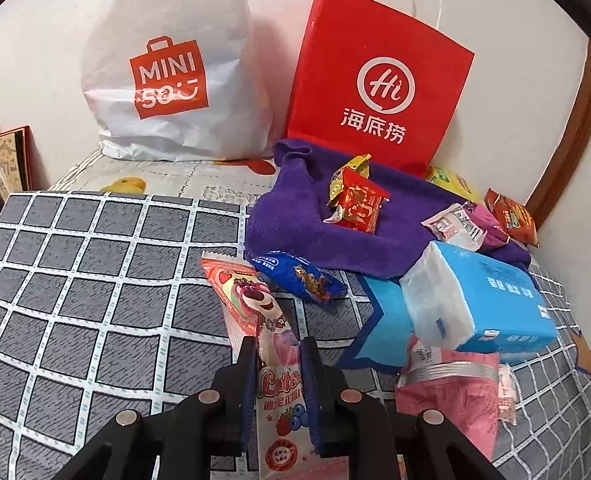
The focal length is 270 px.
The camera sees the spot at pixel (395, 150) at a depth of 14.4 inches.
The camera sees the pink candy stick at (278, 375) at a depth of 4.0 inches.
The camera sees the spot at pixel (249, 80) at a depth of 10.9 inches.
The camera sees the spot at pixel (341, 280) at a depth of 8.2 inches.
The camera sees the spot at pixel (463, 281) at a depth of 6.3 inches.
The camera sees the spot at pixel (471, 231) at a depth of 11.6 inches.
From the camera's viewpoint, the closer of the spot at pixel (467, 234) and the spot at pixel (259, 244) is the spot at pixel (259, 244).
